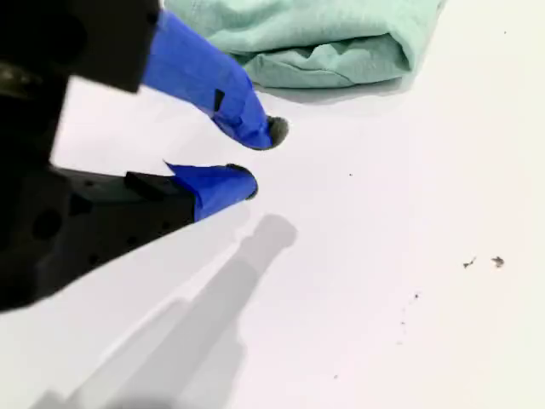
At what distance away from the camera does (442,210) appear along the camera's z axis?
7.4cm

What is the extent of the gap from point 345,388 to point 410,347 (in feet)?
0.046

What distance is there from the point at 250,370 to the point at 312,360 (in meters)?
0.013

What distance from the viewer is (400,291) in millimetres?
68

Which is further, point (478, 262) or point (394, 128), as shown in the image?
point (394, 128)

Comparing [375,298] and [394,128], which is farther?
[394,128]

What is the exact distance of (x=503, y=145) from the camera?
3.10 inches

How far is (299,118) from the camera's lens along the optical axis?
0.368ft

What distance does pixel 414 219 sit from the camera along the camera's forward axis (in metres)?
0.076

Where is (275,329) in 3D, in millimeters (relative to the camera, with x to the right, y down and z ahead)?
(0, 26, 73)

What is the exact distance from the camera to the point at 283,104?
11.9cm

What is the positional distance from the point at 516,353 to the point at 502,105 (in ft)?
0.203

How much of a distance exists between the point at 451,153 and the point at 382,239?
29 mm

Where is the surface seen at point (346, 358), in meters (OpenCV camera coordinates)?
(0.014, 0.029, 0.064)

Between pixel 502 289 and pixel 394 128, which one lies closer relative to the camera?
pixel 502 289

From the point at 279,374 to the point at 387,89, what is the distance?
87mm

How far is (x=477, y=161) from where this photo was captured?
7.9 centimetres

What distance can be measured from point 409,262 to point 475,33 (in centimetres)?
8.3

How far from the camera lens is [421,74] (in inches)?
4.06

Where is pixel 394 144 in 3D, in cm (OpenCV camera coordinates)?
(3.2, -1.8, 9.1)

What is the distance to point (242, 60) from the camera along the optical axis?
0.397 ft
